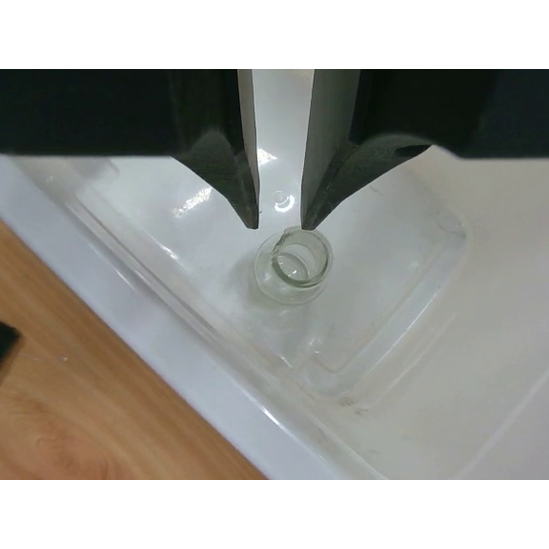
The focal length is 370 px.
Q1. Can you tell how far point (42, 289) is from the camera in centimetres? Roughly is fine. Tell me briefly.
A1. It's 26 cm away.

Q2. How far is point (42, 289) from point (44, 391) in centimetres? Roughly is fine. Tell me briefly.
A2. I'd say 7 cm.

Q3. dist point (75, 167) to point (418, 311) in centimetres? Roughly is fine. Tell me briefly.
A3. Just about 28 cm.

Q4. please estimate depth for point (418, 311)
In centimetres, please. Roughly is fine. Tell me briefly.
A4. Maybe 28 cm.

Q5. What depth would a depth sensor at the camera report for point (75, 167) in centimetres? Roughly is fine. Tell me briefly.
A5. That's 27 cm.

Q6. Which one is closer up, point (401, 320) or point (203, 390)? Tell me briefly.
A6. Looks like point (203, 390).

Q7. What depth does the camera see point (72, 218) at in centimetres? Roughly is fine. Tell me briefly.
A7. Roughly 9 cm.

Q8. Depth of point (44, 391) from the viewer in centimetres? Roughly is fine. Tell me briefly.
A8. The camera is 25 cm from point (44, 391).

